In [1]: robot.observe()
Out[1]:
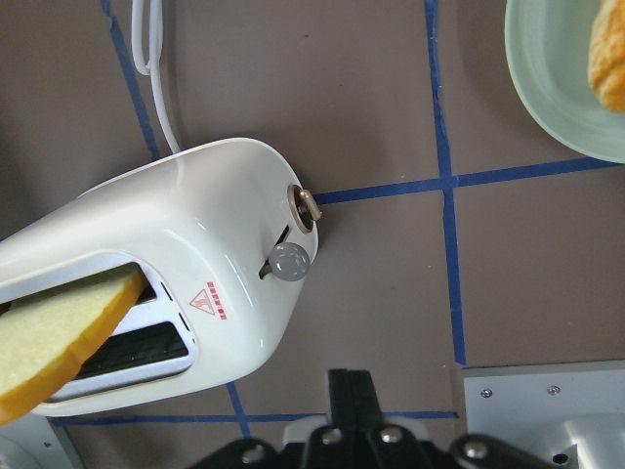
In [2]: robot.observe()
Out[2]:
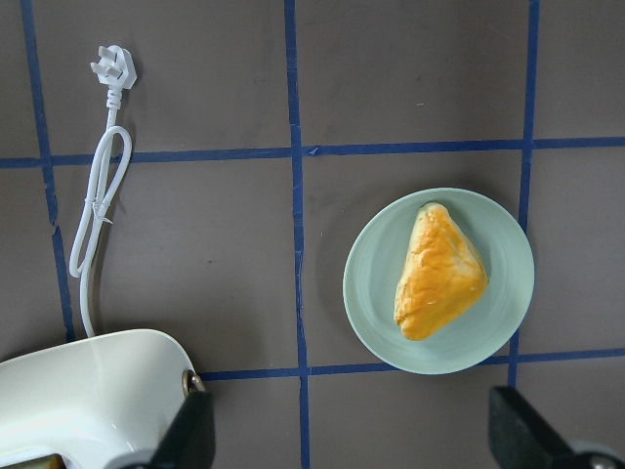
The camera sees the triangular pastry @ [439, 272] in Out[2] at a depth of 17 in.
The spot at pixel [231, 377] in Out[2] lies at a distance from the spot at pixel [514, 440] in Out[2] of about 16 in.
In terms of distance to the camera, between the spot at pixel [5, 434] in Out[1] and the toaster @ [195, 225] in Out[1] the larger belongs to the spot at pixel [5, 434] in Out[1].
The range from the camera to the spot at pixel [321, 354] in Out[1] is 18 in.
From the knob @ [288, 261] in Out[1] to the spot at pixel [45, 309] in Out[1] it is 6 in.
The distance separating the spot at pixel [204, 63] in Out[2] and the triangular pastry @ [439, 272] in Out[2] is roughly 12 in.
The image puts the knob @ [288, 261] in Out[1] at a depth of 10 in.
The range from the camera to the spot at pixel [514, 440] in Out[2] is 5 in.
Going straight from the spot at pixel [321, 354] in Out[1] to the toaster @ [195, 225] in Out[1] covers 10 in.
